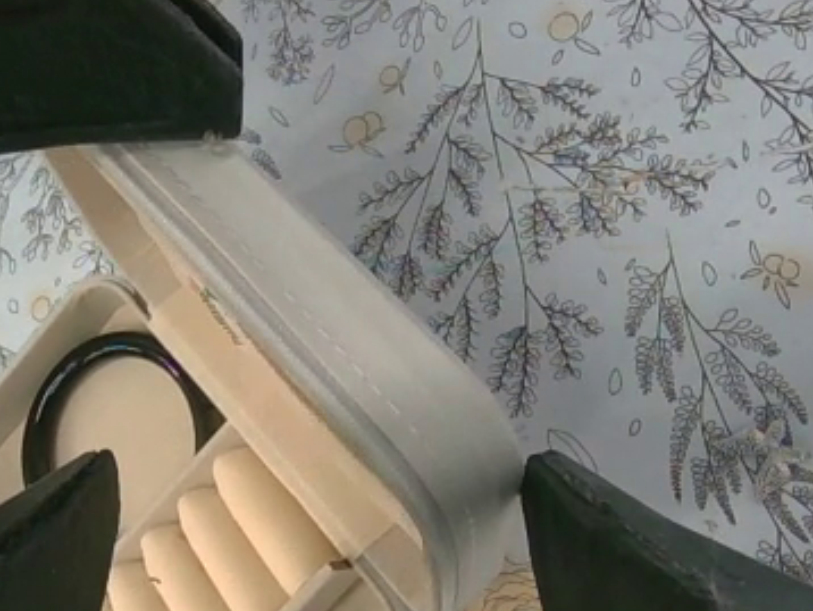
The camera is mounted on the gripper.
From the jaws, how far left or right is the box at (346, 509)? In mm, please. No need to be exact.
Right by 6 millimetres
Left or right of the claw is the floral table cover at (664, 89)?
A: left
B: right
B
Estimate how much forward motion is left before the fingertips draw even with the box at (346, 509).
A: 22 millimetres
B: 38 millimetres
B
How far does the hand have to reach forward to get level with the floral table cover at (664, 89)?
A: 277 millimetres
B: 134 millimetres
C: 572 millimetres
D: 65 millimetres
B
